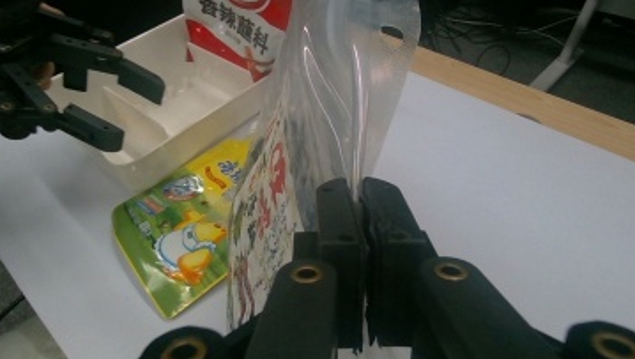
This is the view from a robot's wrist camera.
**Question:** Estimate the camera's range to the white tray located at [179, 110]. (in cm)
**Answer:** 50.9

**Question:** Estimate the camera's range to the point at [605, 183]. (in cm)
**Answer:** 39.5

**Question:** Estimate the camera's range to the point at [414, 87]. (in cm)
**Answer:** 51.6

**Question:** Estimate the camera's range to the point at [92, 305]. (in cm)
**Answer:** 34.1

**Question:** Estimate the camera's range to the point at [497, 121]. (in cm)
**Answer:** 46.5

